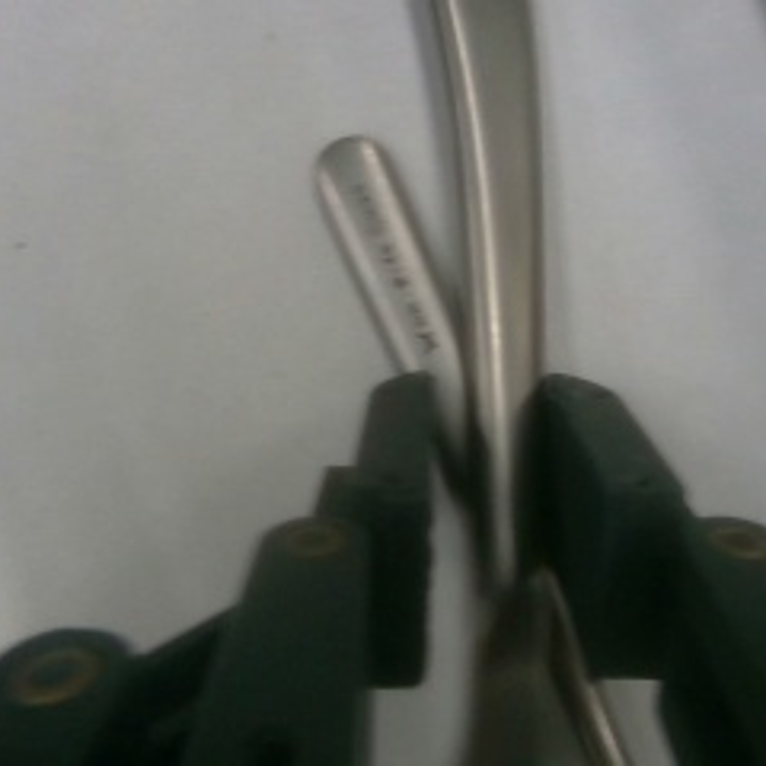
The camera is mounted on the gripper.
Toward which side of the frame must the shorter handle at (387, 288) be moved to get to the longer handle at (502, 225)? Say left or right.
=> Right.
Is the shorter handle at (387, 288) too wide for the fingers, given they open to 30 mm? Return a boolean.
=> False
